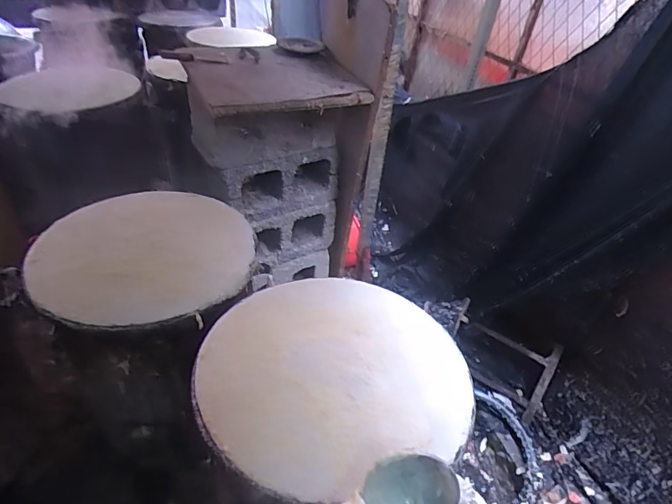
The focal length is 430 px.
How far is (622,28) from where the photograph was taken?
1103 millimetres

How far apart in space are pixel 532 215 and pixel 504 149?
308 mm

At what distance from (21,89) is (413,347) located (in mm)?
1181

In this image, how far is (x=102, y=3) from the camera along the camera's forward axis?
205.1 centimetres

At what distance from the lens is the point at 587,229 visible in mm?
1164

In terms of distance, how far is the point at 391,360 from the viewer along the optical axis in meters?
0.63

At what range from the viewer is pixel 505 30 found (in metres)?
1.62

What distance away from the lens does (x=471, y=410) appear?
0.59 metres

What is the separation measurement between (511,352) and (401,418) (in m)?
1.17

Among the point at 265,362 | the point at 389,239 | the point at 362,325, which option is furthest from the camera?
the point at 389,239

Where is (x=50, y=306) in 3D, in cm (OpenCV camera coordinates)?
(-44.2, 8.5, 66.7)

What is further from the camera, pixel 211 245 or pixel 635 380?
pixel 635 380

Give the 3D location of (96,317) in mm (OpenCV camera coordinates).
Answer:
(-365, 100, 658)

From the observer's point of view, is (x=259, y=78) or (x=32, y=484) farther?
(x=259, y=78)

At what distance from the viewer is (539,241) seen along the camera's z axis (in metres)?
1.29

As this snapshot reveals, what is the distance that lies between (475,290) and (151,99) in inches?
51.25

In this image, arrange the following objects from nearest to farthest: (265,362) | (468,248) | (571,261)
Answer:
1. (265,362)
2. (571,261)
3. (468,248)

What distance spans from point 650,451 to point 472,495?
52.5 cm

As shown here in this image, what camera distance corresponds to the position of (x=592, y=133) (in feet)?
3.70

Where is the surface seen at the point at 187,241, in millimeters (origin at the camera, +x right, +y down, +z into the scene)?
(-277, -19, 808)

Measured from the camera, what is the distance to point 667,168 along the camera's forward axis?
3.231ft

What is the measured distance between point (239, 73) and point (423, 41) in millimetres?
1322

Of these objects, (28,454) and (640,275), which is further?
(640,275)
